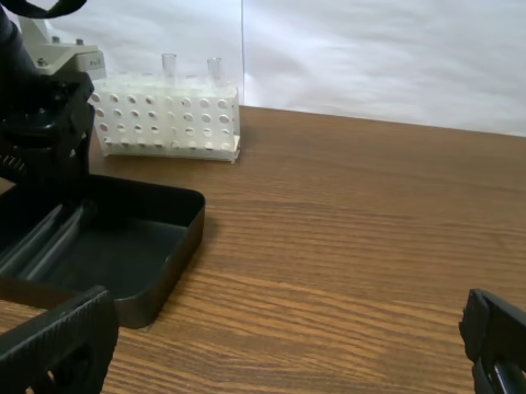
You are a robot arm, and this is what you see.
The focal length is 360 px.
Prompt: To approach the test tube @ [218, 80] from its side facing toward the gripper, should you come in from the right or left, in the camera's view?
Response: Right.

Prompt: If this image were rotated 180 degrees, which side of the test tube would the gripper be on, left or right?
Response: Left.

